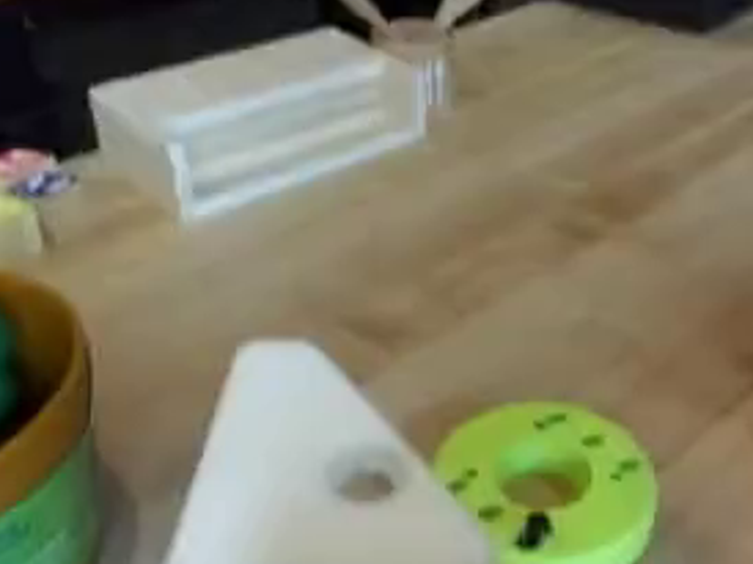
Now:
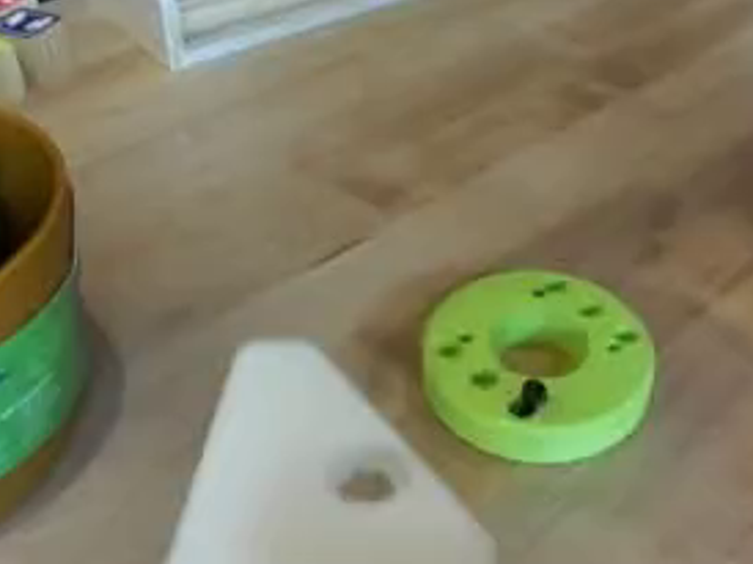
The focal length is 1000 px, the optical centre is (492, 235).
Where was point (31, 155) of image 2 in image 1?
[50, 319]
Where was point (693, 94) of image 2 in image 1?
[684, 224]
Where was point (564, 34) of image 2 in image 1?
[558, 170]
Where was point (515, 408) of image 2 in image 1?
[521, 540]
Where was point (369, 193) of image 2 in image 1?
[374, 334]
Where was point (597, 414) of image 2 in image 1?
[601, 543]
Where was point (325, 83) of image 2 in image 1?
[330, 228]
